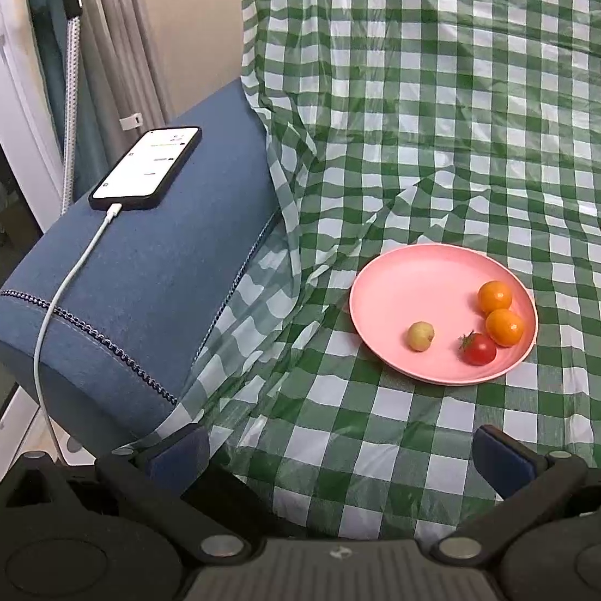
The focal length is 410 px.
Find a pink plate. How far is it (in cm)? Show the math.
Location: (398, 287)
Opposite edges: (349, 297), (537, 331)
Size in pixels = sqrt((537 - 349)^2 + (331 - 297)^2) = 191 px
Physical size: about 19.6 cm
Distance from the camera = focal length * physical size / size in pixels = 410 * 19.6 / 191 = 42.1 cm
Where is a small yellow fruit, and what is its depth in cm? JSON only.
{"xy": [420, 337], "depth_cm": 38.0}
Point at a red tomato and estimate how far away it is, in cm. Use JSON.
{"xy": [478, 348], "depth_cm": 36.1}
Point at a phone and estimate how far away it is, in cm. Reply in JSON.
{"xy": [146, 168], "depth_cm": 34.7}
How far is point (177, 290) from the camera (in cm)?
32.0
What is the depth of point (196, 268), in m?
0.35
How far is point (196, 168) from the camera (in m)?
0.38
